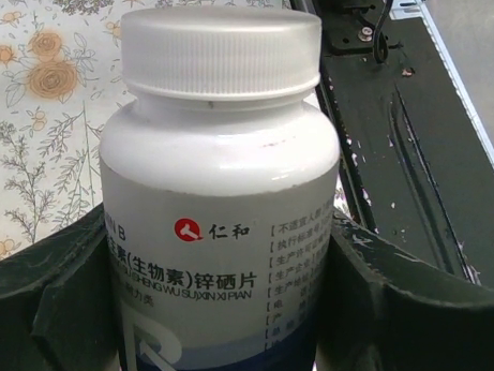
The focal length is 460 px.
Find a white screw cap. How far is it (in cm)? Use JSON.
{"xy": [205, 53], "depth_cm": 7.5}
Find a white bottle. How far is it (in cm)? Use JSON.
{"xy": [221, 149], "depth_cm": 8.0}
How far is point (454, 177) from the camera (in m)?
0.386
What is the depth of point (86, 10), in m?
0.452
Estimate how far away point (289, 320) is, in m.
0.093
